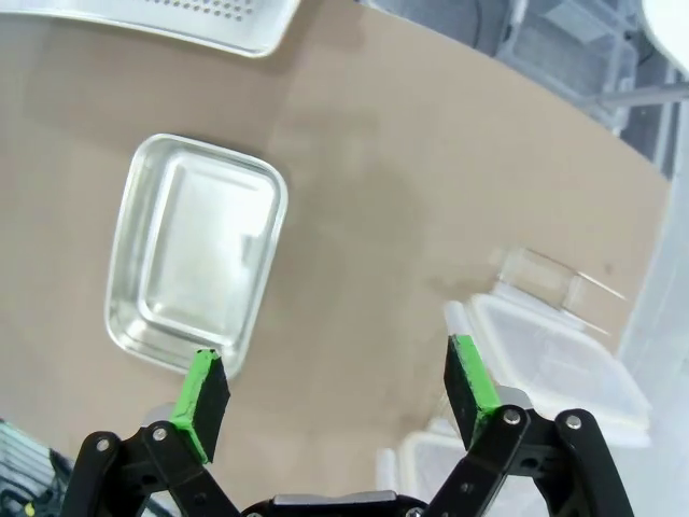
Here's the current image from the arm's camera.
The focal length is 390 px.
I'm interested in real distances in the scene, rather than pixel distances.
Q1. Please compute the straight-line distance between the point at [633, 43] and the point at [256, 109].
A1. 182.7 cm or so.

Q2. In the actual world, the lid @ [549, 349] is how far from the point at [574, 75]?
A2. About 136.3 cm.

Q3. Quick one: depth of the point at [496, 252]?
A3. Around 36.2 cm.

Q4. What distance separates the point at [633, 43] from the camera?
A4. It's 120.0 cm away.

Q5. The point at [582, 178] nearer to the lens than the point at [256, 109]? (Y/N)
A5. N.

Q6. What's the z-distance of the lid @ [549, 349] from the camera?
A6. Somewhere near 29.6 cm.

Q7. How much is the distance from the point at [582, 178] to the point at [160, 80]?
A7. The distance is about 43.8 cm.

Q8. how much behind the point at [160, 80] is the point at [574, 75]
A8. Estimated 88.1 cm.

